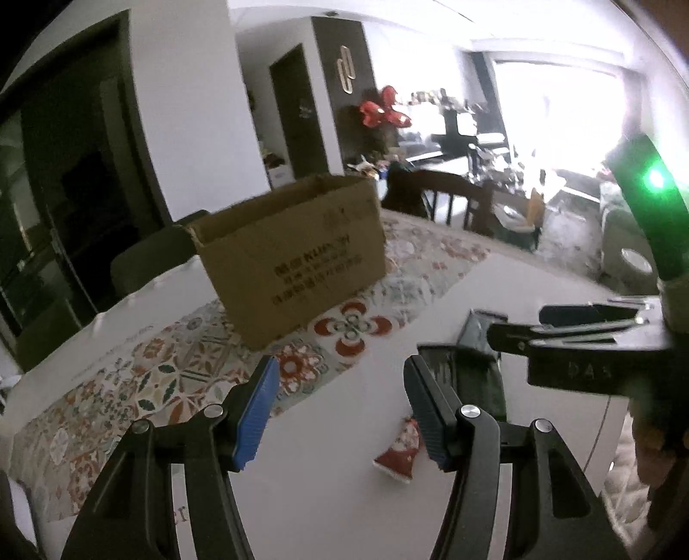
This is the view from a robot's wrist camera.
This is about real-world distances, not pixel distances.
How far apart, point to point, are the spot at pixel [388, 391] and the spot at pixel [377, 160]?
About 275.3 cm
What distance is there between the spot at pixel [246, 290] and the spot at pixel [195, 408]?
About 15.4 cm
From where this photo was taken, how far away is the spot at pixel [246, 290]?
About 27.5 cm
